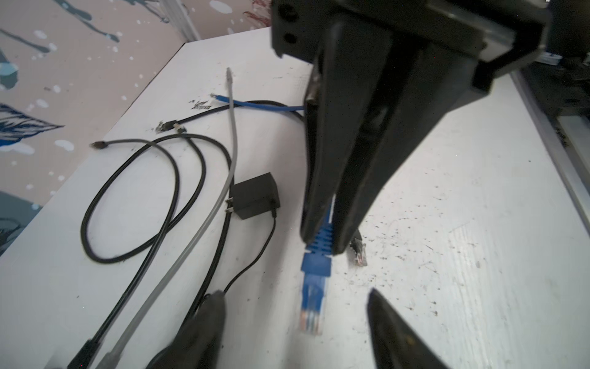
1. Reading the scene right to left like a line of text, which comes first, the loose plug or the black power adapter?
the loose plug
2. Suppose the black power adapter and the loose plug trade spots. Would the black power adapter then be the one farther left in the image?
no
